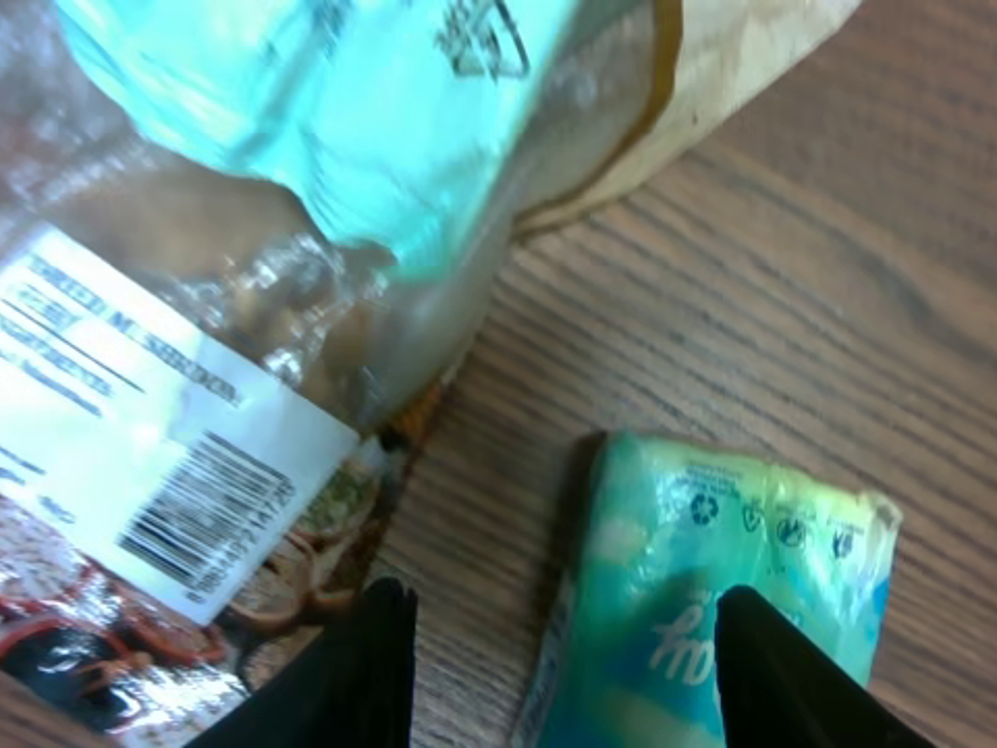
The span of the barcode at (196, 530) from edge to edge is 0.015 m.
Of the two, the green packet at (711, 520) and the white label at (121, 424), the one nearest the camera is the white label.
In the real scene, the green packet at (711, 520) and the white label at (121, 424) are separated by 0.089 m, point to point.
